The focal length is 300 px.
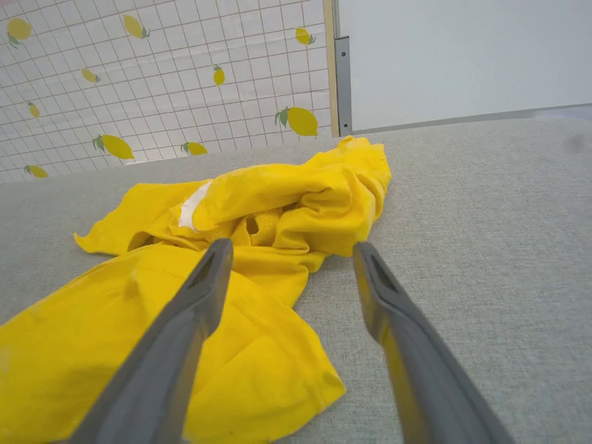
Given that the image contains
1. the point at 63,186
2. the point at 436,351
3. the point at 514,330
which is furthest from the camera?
the point at 63,186

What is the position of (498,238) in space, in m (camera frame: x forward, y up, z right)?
(0.213, -0.011, 0.138)

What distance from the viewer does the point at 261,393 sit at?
12.3 cm

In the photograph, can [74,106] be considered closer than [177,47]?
No

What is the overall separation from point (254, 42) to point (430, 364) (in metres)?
0.832

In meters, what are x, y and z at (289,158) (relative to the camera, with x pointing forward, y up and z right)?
(0.347, 0.072, -0.007)

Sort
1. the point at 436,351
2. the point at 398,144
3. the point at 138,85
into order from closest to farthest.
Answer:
1. the point at 436,351
2. the point at 398,144
3. the point at 138,85

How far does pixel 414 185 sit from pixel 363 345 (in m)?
0.161

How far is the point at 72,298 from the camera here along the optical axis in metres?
0.165

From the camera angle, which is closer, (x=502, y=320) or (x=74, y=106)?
(x=502, y=320)

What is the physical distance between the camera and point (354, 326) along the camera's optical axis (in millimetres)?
170

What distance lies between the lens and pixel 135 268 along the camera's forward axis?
160mm

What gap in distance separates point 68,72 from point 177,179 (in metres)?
0.750

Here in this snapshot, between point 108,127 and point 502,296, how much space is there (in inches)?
40.72

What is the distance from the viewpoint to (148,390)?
0.056 m

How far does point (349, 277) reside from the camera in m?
0.196

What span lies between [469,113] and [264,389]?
1131 mm

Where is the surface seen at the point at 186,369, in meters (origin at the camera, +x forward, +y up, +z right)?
(0.067, -0.033, -0.024)

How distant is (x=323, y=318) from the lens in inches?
6.95

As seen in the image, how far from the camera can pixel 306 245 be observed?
183mm

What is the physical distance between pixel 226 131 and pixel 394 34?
0.554 m

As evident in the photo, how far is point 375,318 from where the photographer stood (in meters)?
0.082

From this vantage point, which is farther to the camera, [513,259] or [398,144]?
[398,144]
